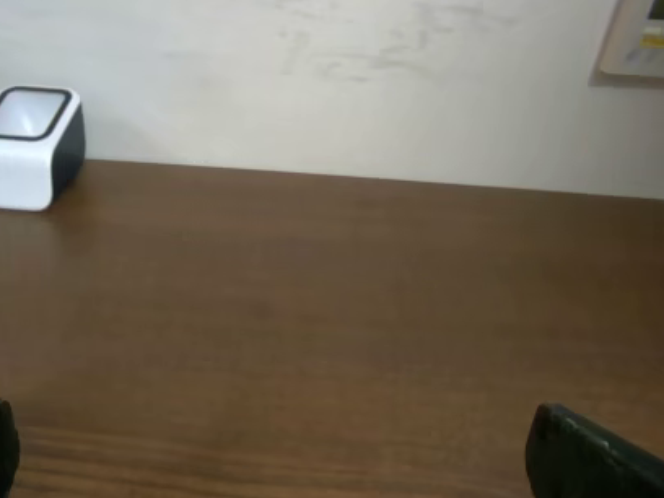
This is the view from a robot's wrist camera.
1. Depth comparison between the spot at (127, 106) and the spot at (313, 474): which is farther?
The spot at (127, 106).
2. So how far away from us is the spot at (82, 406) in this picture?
29.9 centimetres.
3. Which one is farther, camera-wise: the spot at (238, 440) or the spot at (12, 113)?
The spot at (12, 113).
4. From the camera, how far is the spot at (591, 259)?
53.1 centimetres.
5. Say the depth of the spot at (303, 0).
55.3 centimetres.
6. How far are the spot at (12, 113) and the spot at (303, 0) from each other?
32.4 centimetres.
